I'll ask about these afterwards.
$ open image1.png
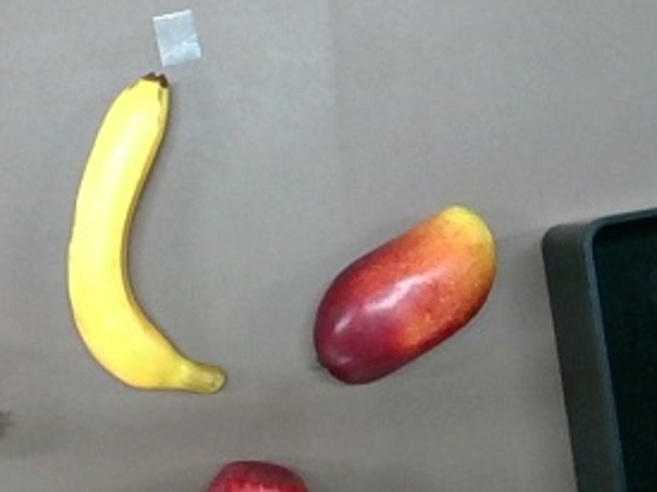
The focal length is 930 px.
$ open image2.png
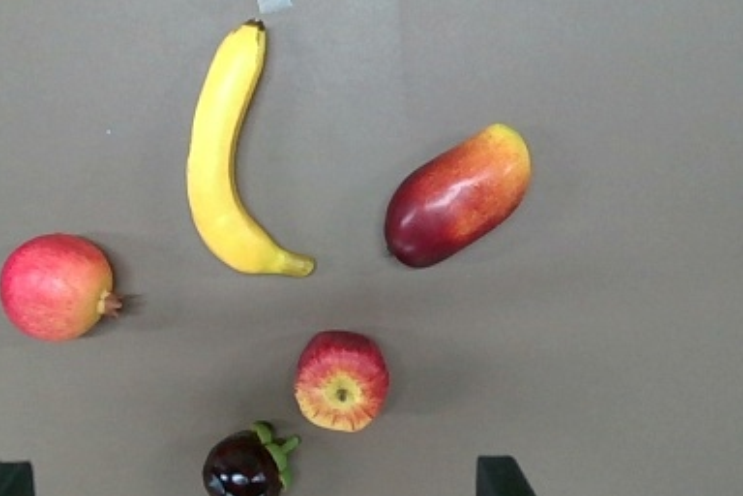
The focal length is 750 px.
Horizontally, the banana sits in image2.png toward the left.
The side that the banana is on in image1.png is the left.
